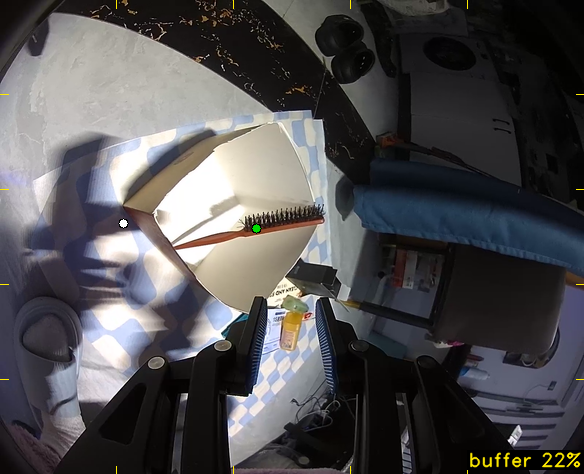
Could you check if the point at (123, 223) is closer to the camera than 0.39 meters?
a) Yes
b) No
a
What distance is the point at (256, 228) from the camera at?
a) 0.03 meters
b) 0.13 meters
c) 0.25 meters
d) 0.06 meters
c
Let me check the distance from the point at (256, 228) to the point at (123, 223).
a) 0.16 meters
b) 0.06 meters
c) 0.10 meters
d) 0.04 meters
a
